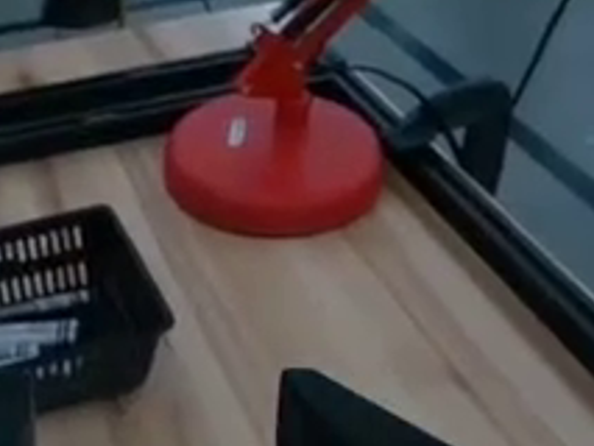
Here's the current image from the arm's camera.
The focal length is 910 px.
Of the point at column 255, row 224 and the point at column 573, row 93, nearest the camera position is the point at column 255, row 224.
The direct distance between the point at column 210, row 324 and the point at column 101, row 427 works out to 3.8 in.
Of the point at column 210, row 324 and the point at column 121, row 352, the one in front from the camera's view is the point at column 121, row 352.
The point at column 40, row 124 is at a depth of 26.1 in.
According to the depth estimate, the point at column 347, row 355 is 20.3 in from the camera.
